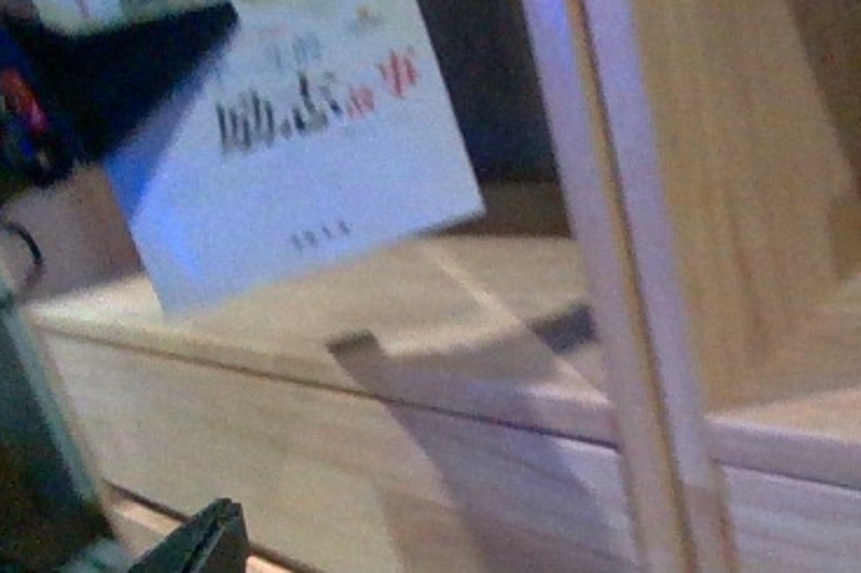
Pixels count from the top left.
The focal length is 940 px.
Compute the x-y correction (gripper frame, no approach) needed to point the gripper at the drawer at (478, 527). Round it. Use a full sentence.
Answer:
To center the drawer at (478, 527) on the tool axis, the gripper moves 4 centimetres to the left and 24 centimetres down.
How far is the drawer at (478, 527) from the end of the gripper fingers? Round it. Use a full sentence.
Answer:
Measured from the fingertips, the drawer at (478, 527) is 36 centimetres away.
